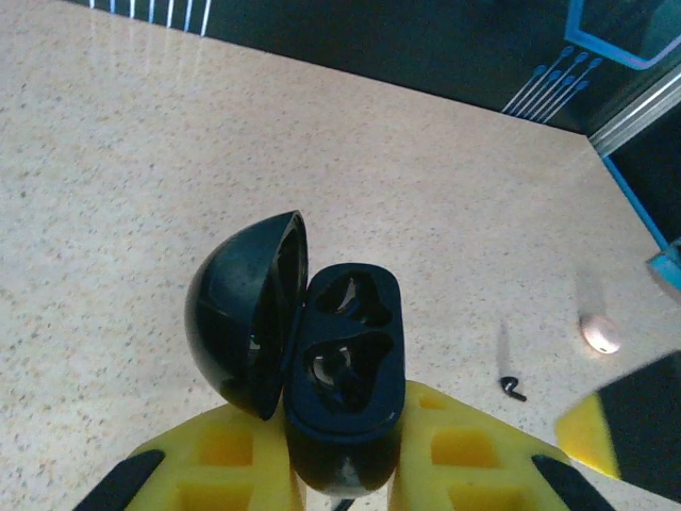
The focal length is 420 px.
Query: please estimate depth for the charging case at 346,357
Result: 0.077m
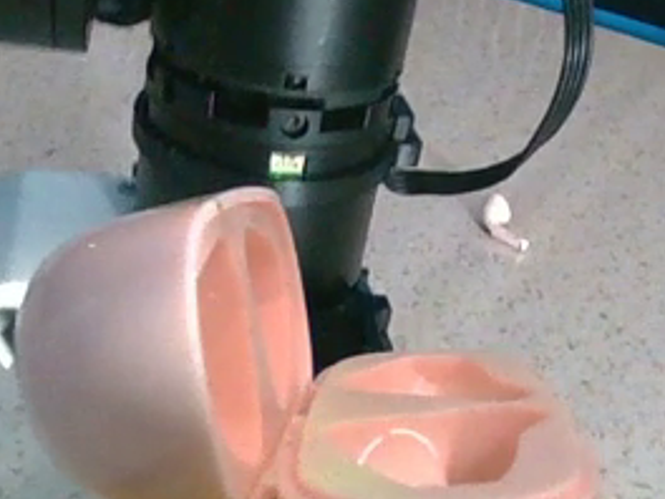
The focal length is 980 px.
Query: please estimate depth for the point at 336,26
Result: 0.192m
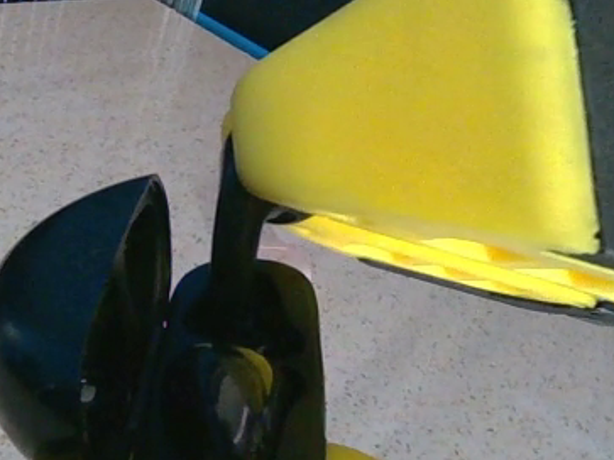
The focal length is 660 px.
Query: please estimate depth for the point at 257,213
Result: 0.082m
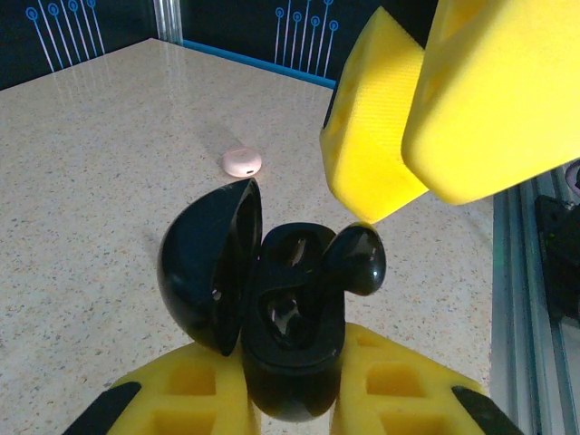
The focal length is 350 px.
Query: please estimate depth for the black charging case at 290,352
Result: 0.063m
